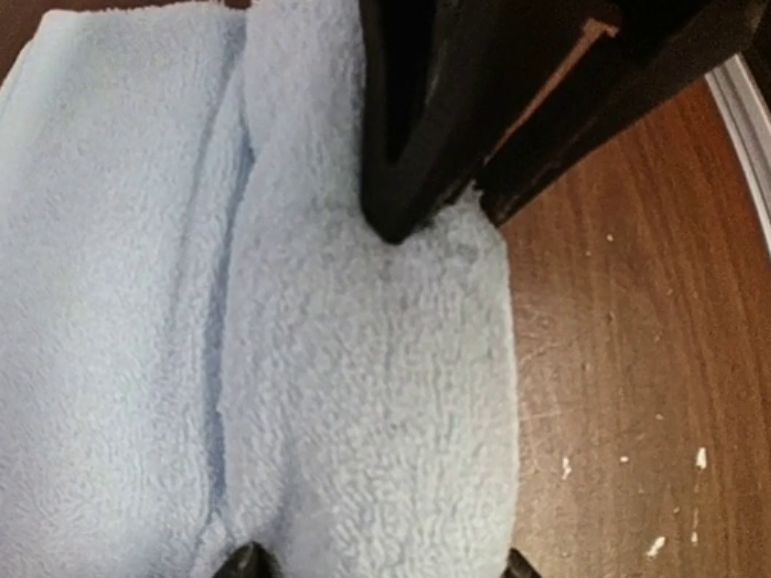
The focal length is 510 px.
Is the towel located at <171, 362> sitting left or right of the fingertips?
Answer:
Left
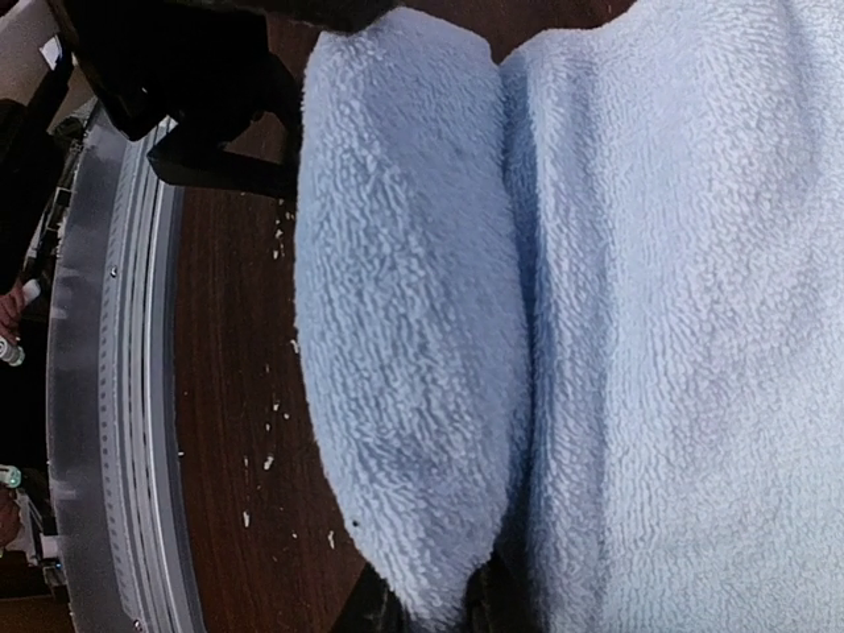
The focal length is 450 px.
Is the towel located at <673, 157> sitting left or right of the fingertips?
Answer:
Right
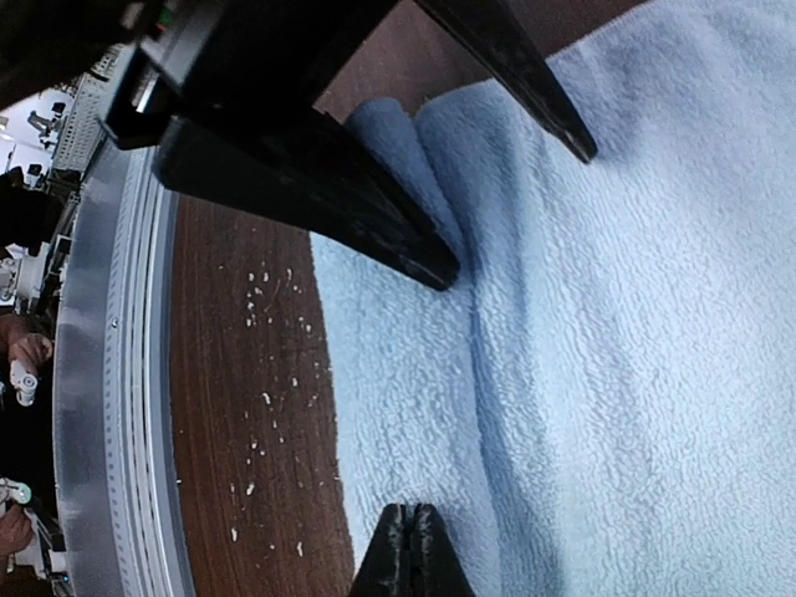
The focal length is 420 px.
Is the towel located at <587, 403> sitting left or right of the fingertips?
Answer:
Right
